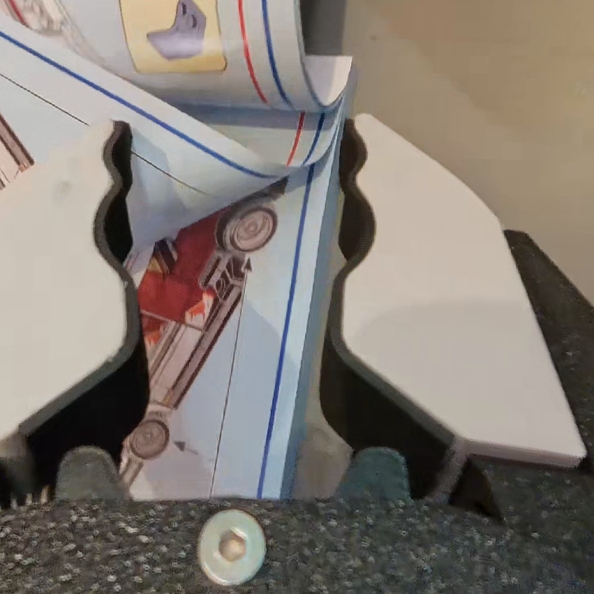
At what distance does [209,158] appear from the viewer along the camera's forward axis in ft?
0.419

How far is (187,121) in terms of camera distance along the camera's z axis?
12.7 centimetres

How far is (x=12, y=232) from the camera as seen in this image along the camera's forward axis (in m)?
0.086

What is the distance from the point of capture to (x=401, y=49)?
13.4 centimetres

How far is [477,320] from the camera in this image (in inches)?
3.22

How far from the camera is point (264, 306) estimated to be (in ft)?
0.495

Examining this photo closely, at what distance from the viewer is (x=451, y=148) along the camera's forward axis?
0.437 feet

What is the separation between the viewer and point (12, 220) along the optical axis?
88 millimetres
